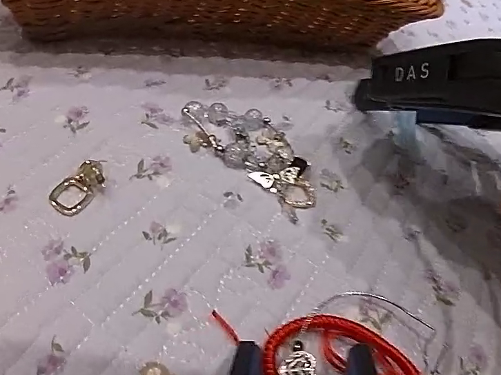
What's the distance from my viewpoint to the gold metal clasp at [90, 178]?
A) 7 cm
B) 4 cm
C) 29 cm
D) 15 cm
D
